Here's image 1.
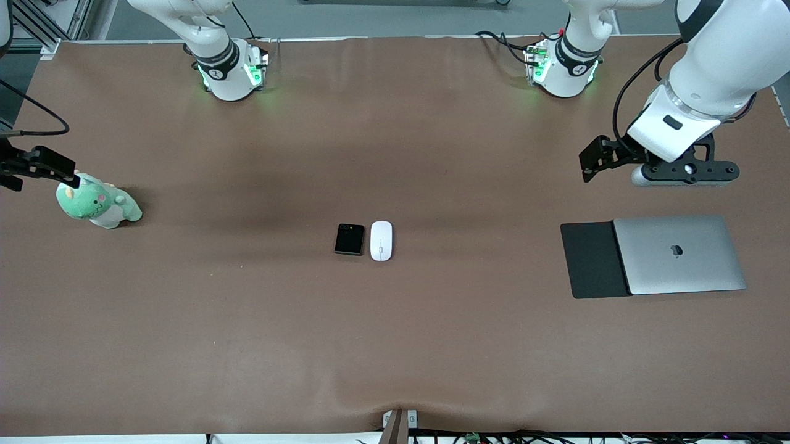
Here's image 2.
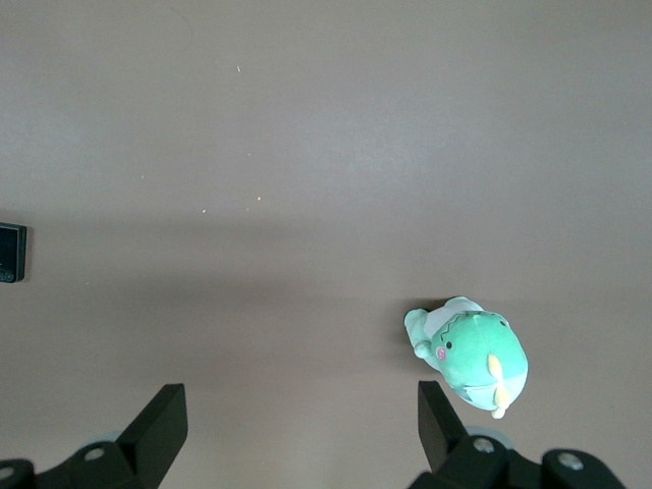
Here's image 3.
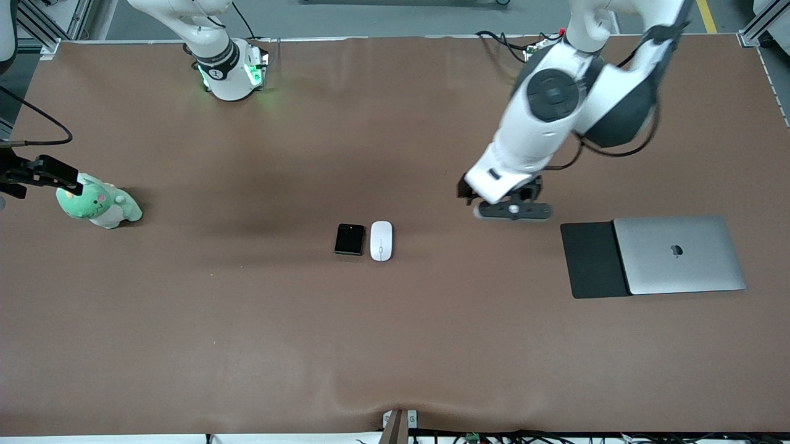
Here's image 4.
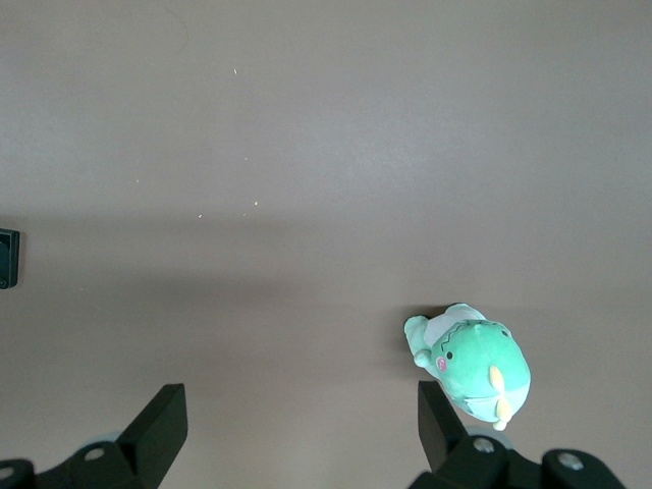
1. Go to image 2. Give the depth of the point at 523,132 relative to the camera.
56.4 cm.
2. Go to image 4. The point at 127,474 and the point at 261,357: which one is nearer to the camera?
The point at 127,474.
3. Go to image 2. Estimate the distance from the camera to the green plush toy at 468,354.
43.4 cm.
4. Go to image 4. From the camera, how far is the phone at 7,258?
54.6 cm.
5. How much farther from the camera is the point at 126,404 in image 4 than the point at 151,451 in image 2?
48.0 cm.
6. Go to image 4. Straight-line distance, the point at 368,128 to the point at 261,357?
36.8 cm.
